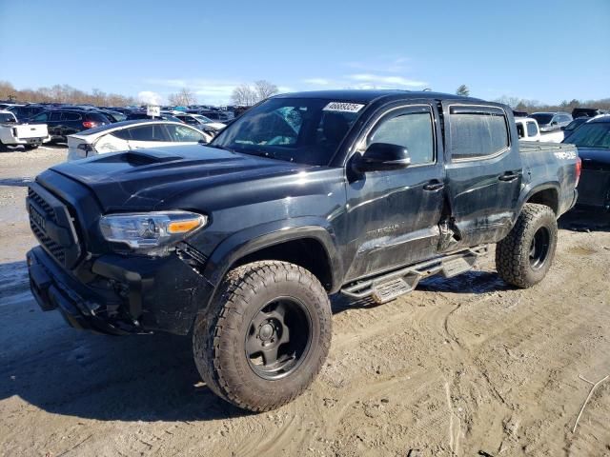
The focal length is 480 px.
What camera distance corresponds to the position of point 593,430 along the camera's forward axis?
9.66 ft

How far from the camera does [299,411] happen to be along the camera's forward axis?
304 centimetres

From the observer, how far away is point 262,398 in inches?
115

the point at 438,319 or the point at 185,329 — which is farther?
the point at 438,319

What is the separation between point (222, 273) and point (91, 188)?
2.99 ft

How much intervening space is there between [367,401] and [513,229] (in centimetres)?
287

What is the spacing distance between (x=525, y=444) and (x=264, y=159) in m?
2.49

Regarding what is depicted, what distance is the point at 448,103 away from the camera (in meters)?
4.23

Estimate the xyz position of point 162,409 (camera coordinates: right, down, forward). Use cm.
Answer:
(-89, 113, 300)

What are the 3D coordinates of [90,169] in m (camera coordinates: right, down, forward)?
(-1.44, -0.39, 3.22)

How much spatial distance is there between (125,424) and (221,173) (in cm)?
161

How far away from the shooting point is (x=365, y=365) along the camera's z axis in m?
3.61

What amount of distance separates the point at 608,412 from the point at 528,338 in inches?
42.1

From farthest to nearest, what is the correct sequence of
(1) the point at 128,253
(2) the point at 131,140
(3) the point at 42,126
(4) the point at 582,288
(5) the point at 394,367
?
1. (3) the point at 42,126
2. (2) the point at 131,140
3. (4) the point at 582,288
4. (5) the point at 394,367
5. (1) the point at 128,253

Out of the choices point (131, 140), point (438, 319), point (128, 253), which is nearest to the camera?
point (128, 253)

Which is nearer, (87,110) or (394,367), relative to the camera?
(394,367)

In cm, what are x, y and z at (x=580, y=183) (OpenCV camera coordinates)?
(474, -78, 825)

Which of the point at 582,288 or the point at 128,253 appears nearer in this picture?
the point at 128,253

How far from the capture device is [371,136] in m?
3.54

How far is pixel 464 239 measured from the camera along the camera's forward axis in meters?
4.34

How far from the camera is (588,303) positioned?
498 cm

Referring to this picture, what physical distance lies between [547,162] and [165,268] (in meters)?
4.47

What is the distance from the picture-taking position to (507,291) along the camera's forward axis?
5273mm
